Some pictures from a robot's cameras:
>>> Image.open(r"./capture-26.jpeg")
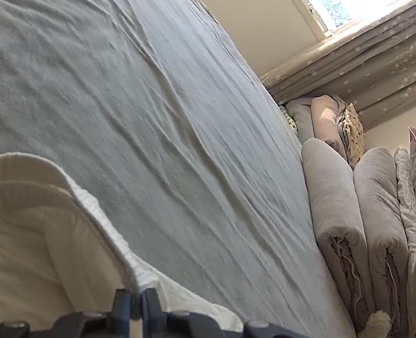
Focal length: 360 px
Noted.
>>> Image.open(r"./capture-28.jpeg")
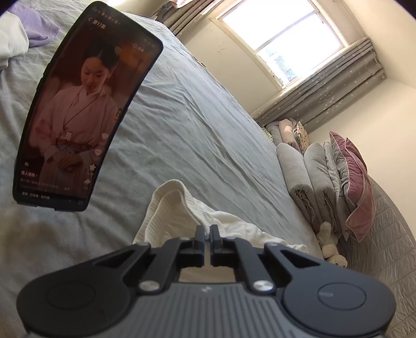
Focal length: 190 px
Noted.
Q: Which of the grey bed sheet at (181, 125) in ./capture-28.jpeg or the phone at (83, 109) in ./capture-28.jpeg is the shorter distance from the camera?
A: the phone
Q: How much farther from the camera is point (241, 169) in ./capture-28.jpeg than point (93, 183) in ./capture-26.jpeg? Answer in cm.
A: 33.5 cm
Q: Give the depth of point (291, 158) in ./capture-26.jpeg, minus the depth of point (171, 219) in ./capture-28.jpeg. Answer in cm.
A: 93.0 cm
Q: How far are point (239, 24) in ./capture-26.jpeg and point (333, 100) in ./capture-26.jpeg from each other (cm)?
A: 79.8 cm
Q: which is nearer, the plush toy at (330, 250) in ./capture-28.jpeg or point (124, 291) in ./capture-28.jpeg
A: point (124, 291) in ./capture-28.jpeg
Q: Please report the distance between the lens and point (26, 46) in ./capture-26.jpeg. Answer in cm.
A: 25.5 cm
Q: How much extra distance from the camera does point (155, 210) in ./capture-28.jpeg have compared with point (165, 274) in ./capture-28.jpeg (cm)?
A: 16.1 cm
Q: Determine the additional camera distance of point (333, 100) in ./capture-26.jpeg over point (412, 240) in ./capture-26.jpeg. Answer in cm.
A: 136.9 cm
